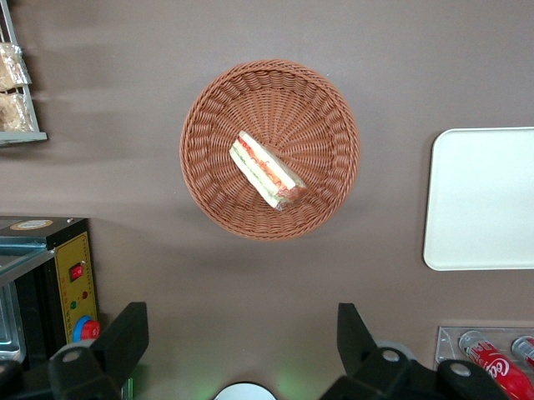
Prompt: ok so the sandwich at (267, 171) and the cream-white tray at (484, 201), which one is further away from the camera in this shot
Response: the cream-white tray

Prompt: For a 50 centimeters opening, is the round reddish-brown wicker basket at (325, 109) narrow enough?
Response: yes

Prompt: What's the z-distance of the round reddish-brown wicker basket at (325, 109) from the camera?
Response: 53.0 centimeters

